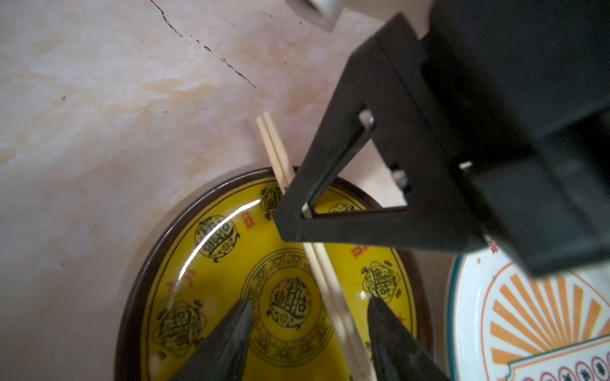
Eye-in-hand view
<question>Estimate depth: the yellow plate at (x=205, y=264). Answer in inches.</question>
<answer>4.6</answer>
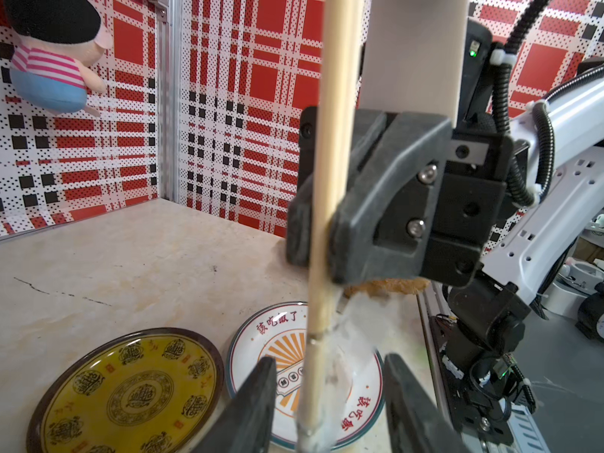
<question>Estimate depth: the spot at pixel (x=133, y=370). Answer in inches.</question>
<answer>11.9</answer>
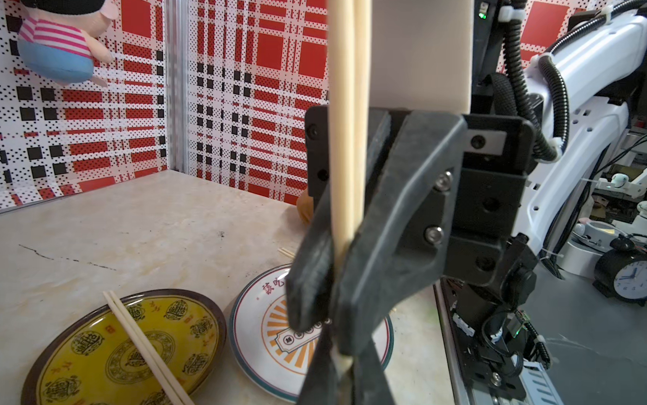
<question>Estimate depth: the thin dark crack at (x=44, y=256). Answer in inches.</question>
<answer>15.1</answer>
